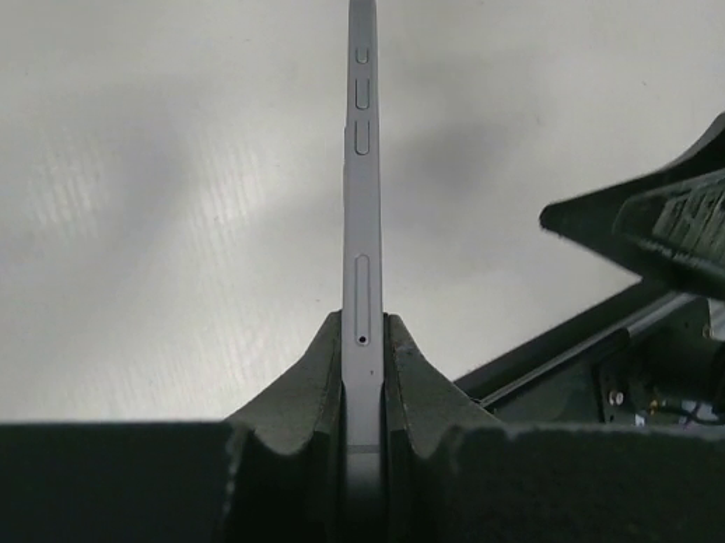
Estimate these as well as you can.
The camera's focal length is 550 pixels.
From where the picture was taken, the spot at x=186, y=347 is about 30 centimeters away.
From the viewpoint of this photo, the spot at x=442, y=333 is 39 centimeters away.
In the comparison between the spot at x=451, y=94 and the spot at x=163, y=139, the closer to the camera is the spot at x=163, y=139.
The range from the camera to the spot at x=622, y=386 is 50 centimeters.
